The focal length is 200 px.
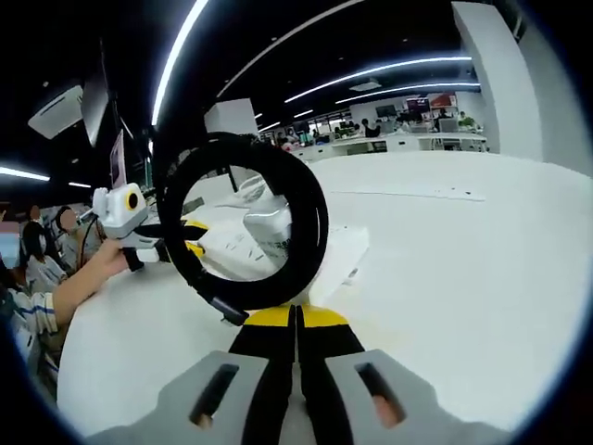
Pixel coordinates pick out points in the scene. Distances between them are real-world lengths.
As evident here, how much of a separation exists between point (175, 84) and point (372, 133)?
3820 millimetres

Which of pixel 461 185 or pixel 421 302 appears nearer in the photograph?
pixel 421 302

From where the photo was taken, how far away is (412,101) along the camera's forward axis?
3458 millimetres

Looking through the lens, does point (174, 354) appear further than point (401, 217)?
No

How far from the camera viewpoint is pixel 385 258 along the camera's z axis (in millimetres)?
160

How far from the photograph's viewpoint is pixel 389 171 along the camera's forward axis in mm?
434

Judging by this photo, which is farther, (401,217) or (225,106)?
(225,106)

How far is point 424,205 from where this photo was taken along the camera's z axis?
0.750ft

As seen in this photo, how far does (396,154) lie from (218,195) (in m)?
1.861

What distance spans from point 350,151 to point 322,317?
124.01 inches

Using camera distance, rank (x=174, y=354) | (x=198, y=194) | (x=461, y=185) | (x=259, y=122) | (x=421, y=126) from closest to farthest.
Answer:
(x=174, y=354)
(x=461, y=185)
(x=198, y=194)
(x=421, y=126)
(x=259, y=122)

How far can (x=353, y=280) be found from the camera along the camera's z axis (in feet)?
0.484

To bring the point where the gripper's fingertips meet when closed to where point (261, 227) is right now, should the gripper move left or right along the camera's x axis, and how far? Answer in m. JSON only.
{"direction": "left", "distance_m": 0.030}

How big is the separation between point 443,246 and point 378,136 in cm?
295.1

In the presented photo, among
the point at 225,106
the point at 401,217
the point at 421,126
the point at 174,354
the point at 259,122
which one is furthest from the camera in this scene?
the point at 259,122

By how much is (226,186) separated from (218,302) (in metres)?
2.201

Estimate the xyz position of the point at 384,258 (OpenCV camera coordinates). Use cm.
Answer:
(7.9, 3.2, 16.1)

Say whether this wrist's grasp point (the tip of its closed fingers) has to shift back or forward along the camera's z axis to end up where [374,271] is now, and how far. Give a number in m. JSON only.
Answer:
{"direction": "forward", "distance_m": 0.022}

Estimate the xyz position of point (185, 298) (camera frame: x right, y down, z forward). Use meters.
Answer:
(-0.116, 0.081, 0.173)

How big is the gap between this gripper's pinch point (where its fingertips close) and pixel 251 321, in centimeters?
5.2

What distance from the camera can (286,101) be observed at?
196.09 inches

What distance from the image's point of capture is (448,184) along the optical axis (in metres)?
0.271

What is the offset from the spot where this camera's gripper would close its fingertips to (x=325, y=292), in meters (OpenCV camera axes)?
(0.010, -0.004, 0.007)

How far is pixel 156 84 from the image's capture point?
6.837 feet

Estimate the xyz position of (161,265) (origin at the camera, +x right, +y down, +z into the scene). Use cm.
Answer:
(-22.0, 7.2, 26.1)

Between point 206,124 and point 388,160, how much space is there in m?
5.979

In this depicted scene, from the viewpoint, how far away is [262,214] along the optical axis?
0.105m
